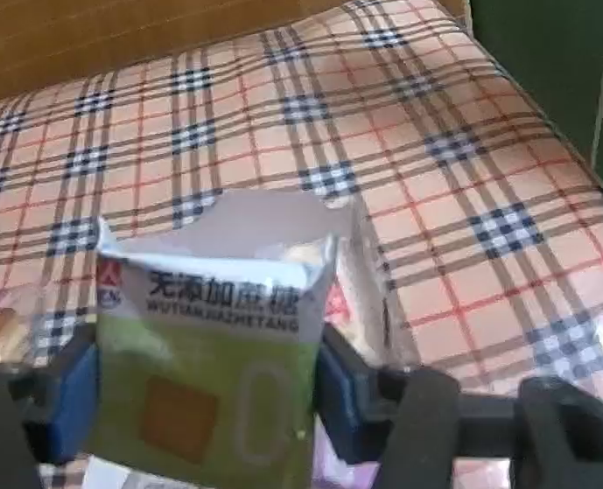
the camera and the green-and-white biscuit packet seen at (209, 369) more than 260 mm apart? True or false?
false
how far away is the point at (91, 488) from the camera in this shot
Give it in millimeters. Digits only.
312
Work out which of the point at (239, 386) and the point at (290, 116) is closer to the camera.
point at (239, 386)
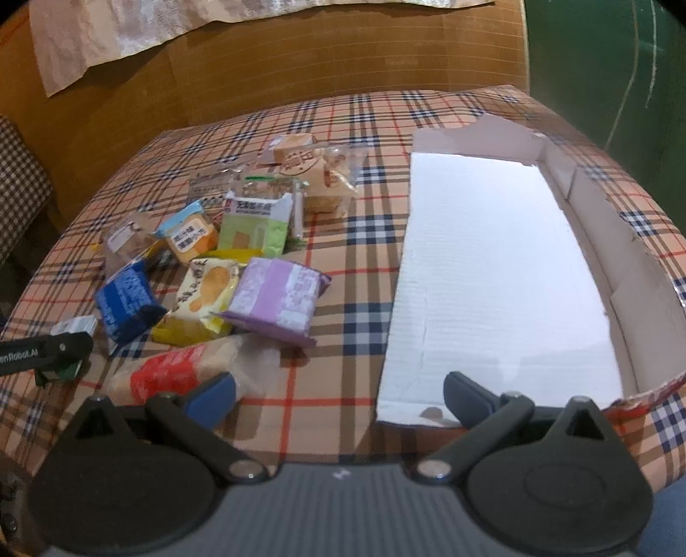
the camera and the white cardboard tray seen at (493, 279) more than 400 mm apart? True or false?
false
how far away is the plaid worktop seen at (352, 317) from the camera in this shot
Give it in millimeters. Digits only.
207
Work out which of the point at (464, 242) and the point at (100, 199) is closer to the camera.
point at (464, 242)
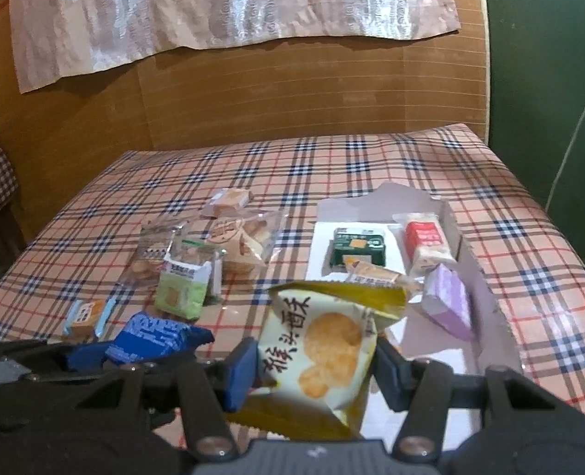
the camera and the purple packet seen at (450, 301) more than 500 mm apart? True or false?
false
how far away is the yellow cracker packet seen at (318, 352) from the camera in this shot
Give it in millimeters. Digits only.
130
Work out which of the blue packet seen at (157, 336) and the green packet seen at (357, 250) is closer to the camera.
blue packet
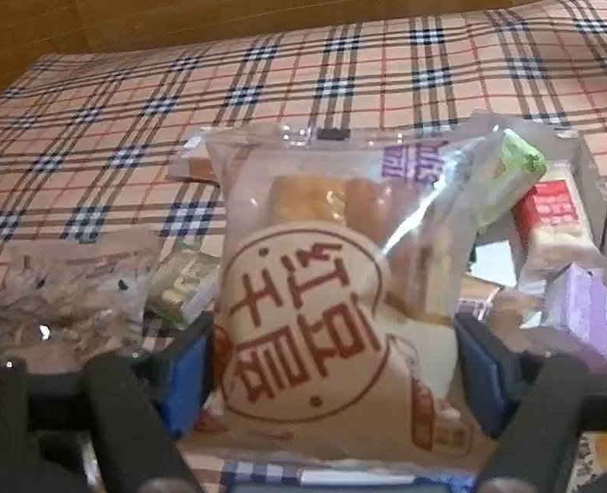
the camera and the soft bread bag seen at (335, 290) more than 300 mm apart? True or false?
false
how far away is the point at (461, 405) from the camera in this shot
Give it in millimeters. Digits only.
110
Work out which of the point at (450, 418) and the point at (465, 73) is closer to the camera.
point at (450, 418)
